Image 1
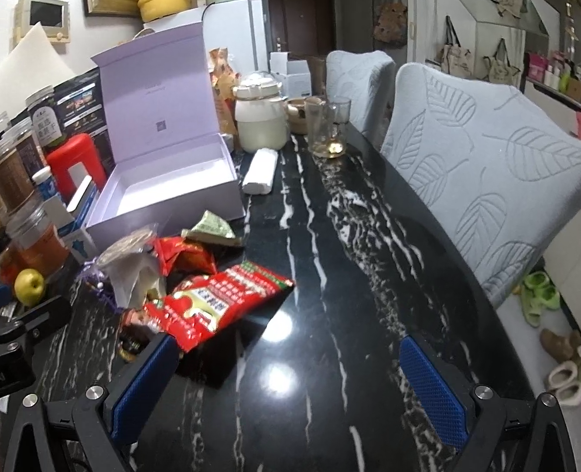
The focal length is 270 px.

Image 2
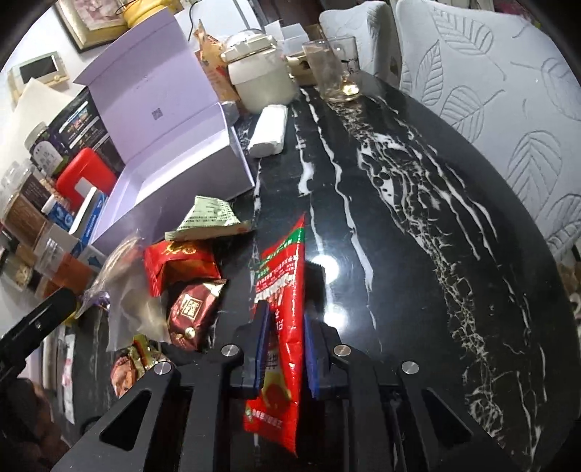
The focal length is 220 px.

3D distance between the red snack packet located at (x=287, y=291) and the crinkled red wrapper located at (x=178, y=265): 4.0 inches
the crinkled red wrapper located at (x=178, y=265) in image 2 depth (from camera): 6.5 inches
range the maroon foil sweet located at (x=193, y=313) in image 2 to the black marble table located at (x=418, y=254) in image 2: 6.8 inches
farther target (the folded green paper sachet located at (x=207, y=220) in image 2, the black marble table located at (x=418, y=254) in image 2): The folded green paper sachet
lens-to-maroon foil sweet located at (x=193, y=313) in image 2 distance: 6.2 inches
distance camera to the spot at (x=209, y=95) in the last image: 12.3 inches
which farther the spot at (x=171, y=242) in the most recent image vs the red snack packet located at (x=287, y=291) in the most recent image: The spot at (x=171, y=242) in the most recent image
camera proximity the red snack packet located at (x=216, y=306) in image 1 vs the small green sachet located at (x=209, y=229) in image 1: The red snack packet
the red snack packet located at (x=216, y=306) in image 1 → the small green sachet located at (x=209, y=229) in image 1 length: 4.5 inches
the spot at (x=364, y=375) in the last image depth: 2.4 inches
